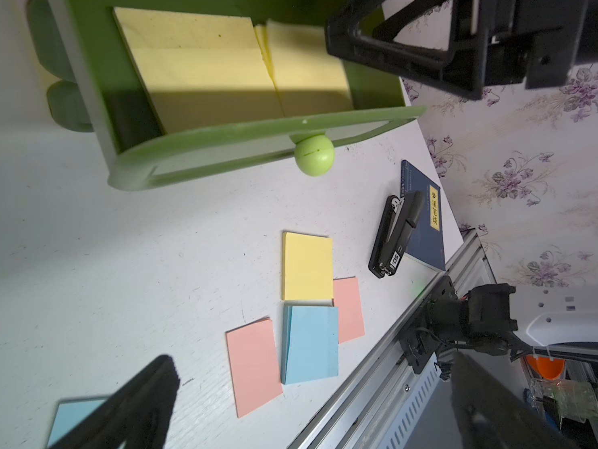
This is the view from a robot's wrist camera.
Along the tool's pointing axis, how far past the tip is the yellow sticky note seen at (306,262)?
23 cm
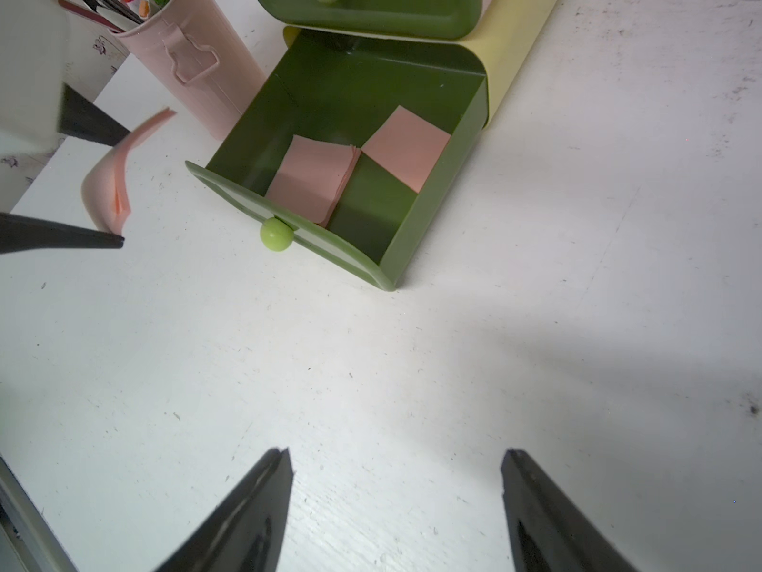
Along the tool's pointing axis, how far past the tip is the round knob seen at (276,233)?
16 cm
